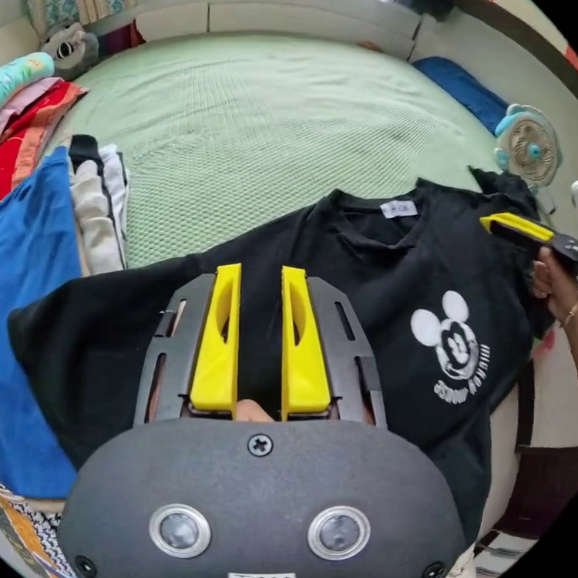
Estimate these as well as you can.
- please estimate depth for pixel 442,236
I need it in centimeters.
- 27.7 cm
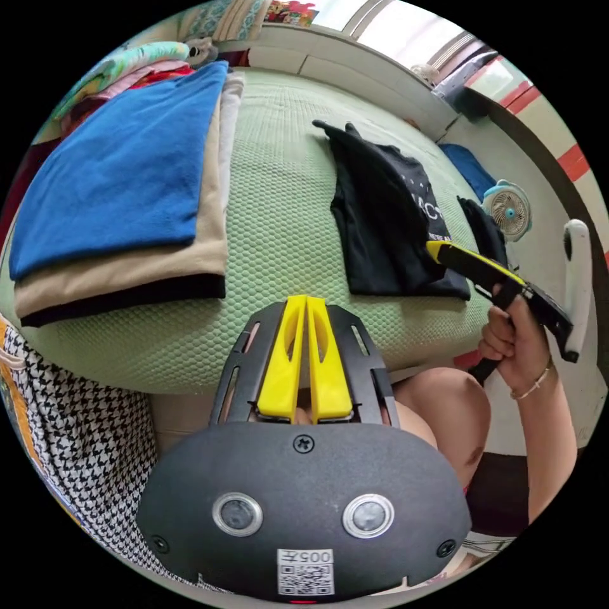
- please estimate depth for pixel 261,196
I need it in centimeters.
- 17.5 cm
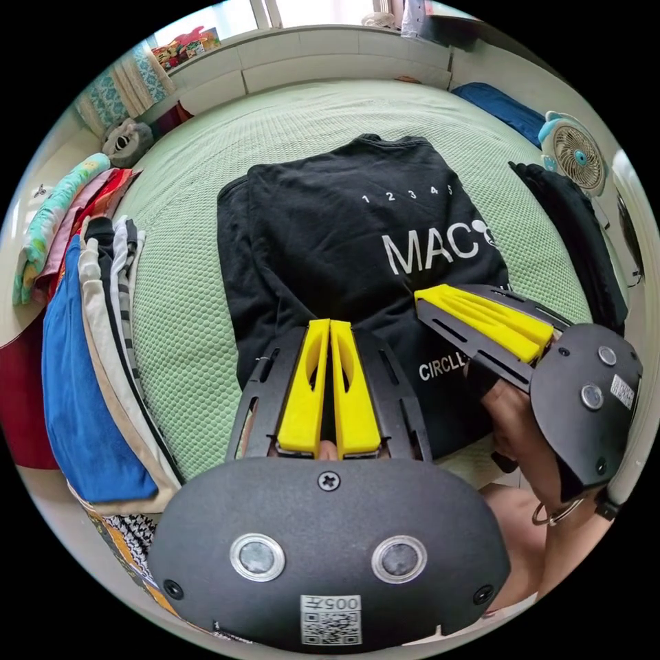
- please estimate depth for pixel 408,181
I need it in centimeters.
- 16.1 cm
